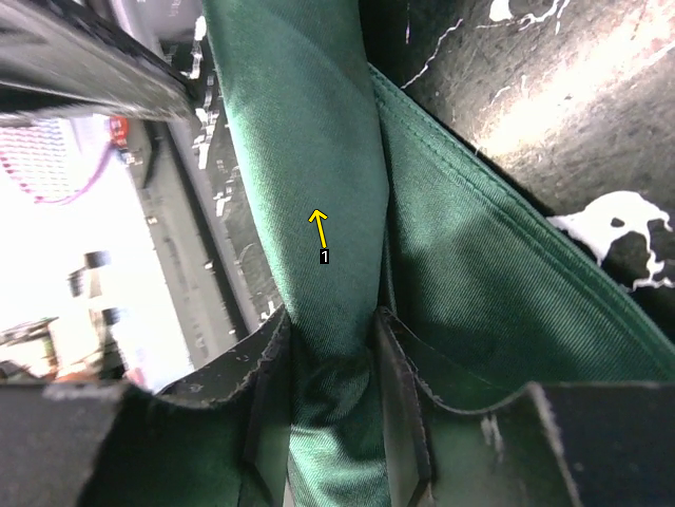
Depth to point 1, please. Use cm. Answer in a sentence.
The depth is 12.1 cm.
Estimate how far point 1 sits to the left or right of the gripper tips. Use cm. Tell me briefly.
About 0.5 cm left.
